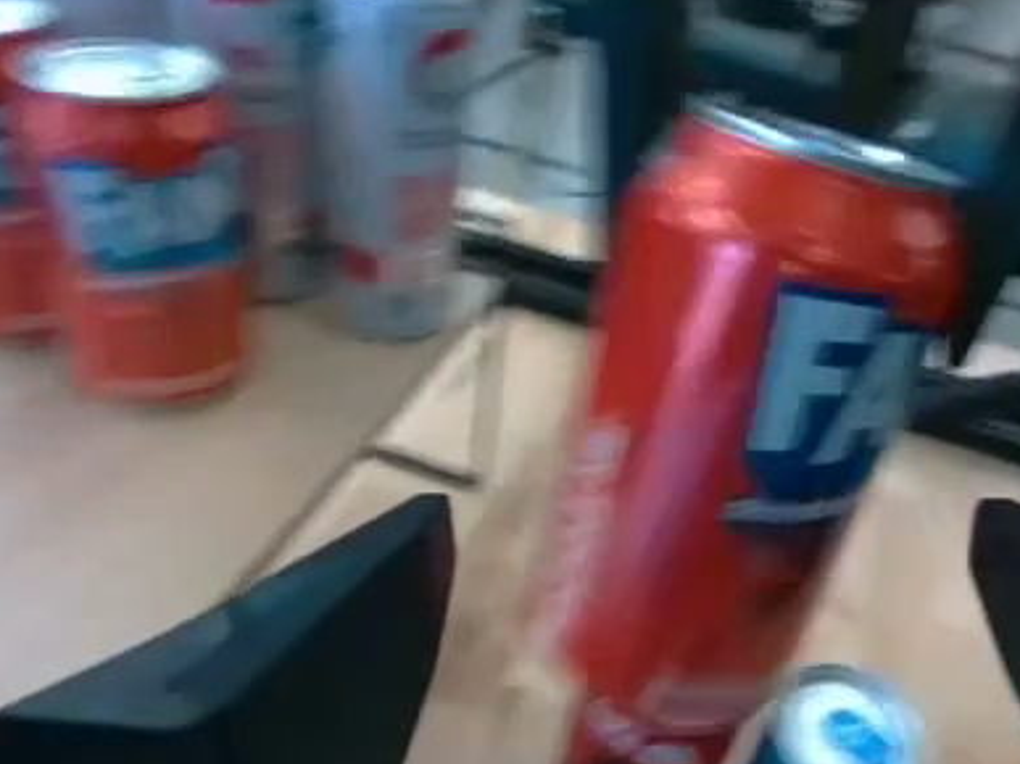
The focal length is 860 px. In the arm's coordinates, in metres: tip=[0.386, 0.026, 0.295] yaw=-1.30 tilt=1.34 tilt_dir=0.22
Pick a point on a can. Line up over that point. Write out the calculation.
Can: pixel (752, 430)
Going straight down, the gripper lands: below the picture
Gap right in the picture ≈ 0.014 m
Gap up in the picture ≈ 0.042 m
Picture right, in the arm's axes = (cos(yaw), sin(yaw)) = (cos(-1.30), sin(-1.30)) = (0.267, -0.964)
Picture up, in the arm's axes = (-sin(yaw), cos(yaw)) = (0.964, 0.267)
Move = gap right × picture right + gap up × picture up = 0.014 × (0.267, -0.964) + 0.042 × (0.964, 0.267) = (0.044, -0.002) m
Goal = tip + move = (0.386, 0.026) + (0.044, -0.002) = (0.430, 0.024) m
Length of the move = √(0.044² + (-0.002)²) = 0.044 m
Lined up before the move (within 0.02 m)? 0.044 ≥ 0.02, so no
